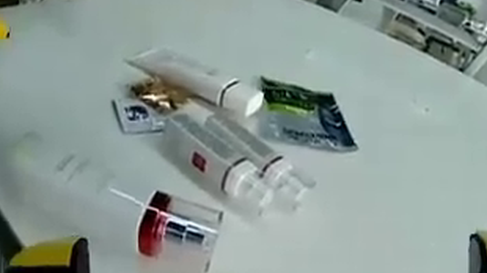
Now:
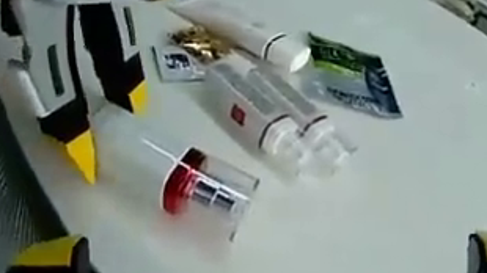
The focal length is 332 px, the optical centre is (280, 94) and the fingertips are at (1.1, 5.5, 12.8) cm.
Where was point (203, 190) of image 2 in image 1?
[174, 229]
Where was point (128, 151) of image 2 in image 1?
[98, 200]
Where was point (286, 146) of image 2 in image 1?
[247, 188]
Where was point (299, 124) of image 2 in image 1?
[257, 166]
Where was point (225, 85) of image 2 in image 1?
[184, 134]
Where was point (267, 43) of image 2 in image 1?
[222, 90]
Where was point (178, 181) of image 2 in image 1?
[149, 224]
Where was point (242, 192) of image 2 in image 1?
[210, 226]
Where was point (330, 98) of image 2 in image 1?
[286, 138]
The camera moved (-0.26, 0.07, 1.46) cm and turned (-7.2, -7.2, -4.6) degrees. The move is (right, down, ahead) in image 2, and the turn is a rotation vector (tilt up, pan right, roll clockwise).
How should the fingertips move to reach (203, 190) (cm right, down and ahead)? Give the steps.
In image 1: (174, 229)
Lens distortion: too large to triangulate
Depth by eye ≈ 18.6 cm
Right of the camera ≈ -4.5 cm
Down from the camera ≈ 5.7 cm
From the fingertips = (right, down, depth) - fingertips = (-4.5, 5.7, 18.6) - (1.1, 5.5, 12.8) = (-5.6, 0.2, 5.8) cm
Would the fingertips close on that exact spot? no
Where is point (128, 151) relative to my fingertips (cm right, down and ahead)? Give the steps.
In image 1: (98, 200)
Lens distortion: too large to triangulate
Depth by eye ≈ 19.1 cm
Right of the camera ≈ -9.6 cm
Down from the camera ≈ 3.6 cm
From the fingertips = (right, down, depth) - fingertips = (-9.6, 3.6, 19.1) - (1.1, 5.5, 12.8) = (-10.7, -1.9, 6.3) cm
Would the fingertips close on that exact spot? no
